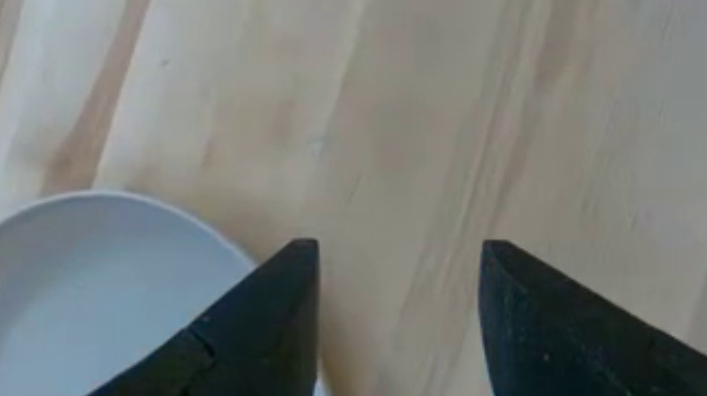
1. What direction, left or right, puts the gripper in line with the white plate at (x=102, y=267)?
Left
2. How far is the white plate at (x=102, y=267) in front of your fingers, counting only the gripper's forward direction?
15.5 centimetres
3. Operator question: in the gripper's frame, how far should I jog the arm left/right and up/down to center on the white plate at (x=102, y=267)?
Left by 10.7 centimetres, then down by 8.6 centimetres
